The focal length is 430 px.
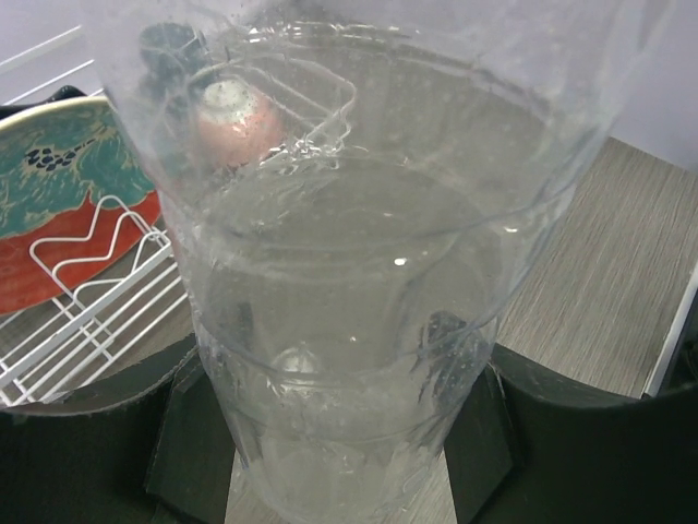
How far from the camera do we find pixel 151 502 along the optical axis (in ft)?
0.239

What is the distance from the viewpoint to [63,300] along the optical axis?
39.8cm

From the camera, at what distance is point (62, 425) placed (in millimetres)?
49

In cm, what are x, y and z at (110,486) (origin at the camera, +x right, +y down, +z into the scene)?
(-3.5, 3.2, 6.2)

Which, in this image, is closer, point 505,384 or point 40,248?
point 505,384

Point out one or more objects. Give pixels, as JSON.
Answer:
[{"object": "bottle", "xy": [360, 273]}]

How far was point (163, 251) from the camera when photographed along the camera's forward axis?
1.086 ft

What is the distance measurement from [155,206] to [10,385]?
0.196 m

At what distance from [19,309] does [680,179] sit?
71.7cm

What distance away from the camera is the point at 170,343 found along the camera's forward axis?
39.5cm

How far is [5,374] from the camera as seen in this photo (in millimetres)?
269

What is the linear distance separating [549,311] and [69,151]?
0.433 meters

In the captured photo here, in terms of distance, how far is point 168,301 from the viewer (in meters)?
0.415

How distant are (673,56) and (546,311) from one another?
1.146 ft

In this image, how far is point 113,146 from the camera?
331 mm

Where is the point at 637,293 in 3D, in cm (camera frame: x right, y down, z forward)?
(29.4, 2.9, 43.3)

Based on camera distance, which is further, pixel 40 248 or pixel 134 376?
pixel 40 248

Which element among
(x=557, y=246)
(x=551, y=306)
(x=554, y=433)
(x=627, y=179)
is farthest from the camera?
(x=627, y=179)
